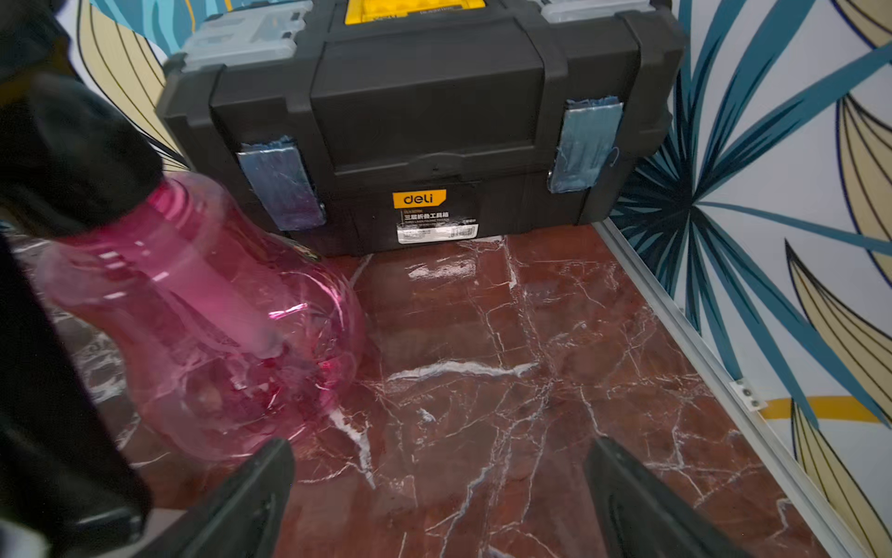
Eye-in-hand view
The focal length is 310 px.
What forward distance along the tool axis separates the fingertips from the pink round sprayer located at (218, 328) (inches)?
Roughly 2.9 inches ahead of the tips.
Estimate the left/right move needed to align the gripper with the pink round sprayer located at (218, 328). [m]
0.119 metres to the left, approximately.
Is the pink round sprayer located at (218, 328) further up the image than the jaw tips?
Yes.
